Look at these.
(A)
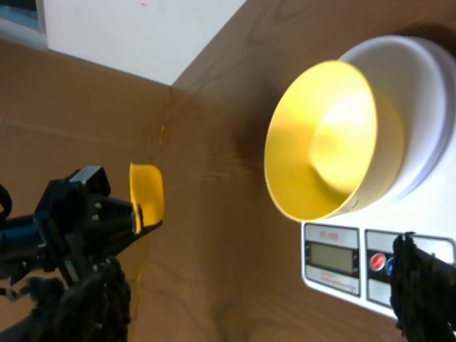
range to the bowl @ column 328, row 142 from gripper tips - 0.201 m
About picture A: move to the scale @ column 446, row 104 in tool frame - 0.123 m right, 0.029 m up, 0.119 m forward
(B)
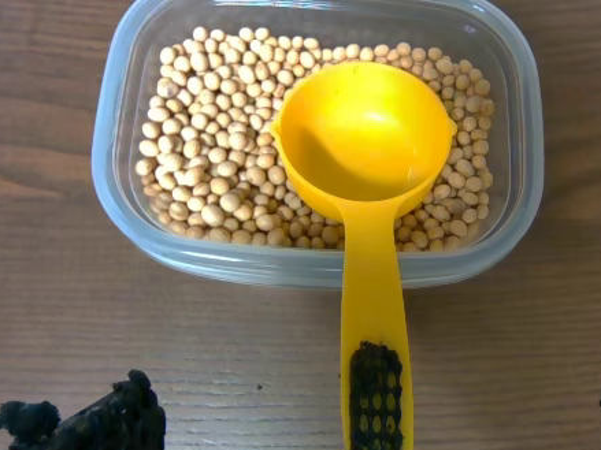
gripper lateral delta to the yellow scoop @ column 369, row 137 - 0.001 m right
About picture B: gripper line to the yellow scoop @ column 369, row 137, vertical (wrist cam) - 0.034 m up
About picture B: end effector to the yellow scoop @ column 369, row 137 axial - 0.118 m
